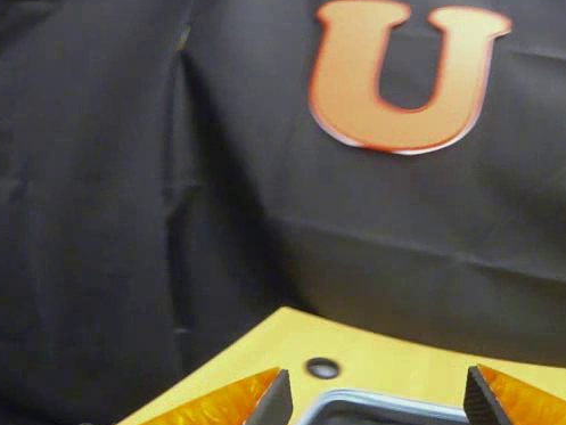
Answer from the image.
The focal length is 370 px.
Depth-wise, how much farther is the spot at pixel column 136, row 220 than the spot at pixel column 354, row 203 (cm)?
About 9.7 cm.
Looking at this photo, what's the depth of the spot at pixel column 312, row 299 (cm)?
Somewhere near 59.5 cm.
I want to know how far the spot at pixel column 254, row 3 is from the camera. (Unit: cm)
Maybe 55.7 cm.
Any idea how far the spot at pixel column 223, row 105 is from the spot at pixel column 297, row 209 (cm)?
About 24.5 cm.
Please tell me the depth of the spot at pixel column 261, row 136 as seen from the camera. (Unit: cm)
The camera is 58.5 cm from the spot at pixel column 261, row 136.
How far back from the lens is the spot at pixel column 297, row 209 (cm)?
Roughly 57.4 cm.
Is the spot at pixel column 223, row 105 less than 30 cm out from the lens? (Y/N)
N.
